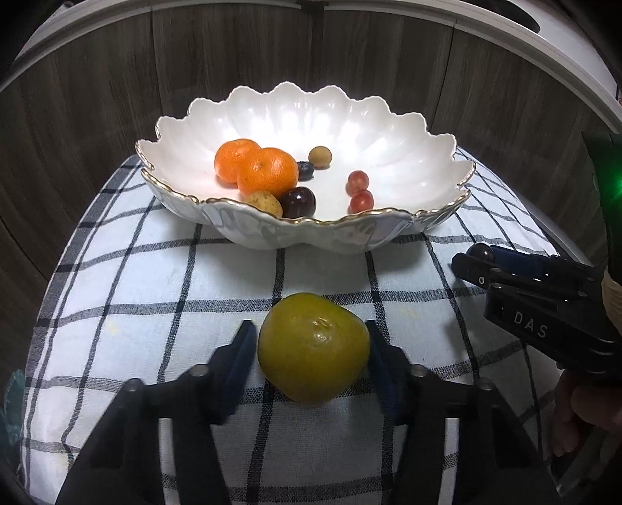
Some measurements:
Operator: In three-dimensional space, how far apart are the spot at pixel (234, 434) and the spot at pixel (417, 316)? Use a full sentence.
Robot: Measured point to point, the spot at pixel (234, 434) and the spot at pixel (417, 316) are 4.9 inches apart.
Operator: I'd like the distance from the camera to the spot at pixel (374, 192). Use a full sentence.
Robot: Seen from the camera, the spot at pixel (374, 192) lies at a depth of 8.1 inches.
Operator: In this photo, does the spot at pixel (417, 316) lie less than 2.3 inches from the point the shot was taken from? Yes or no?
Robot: no
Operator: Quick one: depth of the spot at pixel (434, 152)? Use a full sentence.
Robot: The spot at pixel (434, 152) sits 7.6 inches from the camera.
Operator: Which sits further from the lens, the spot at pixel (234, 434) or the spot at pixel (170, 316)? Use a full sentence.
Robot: When the spot at pixel (170, 316) and the spot at pixel (234, 434) are compared by camera distance, the farther is the spot at pixel (170, 316).
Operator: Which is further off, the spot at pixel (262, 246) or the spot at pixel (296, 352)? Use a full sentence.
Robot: From the camera's viewpoint, the farther of the spot at pixel (262, 246) and the spot at pixel (296, 352) is the spot at pixel (262, 246).
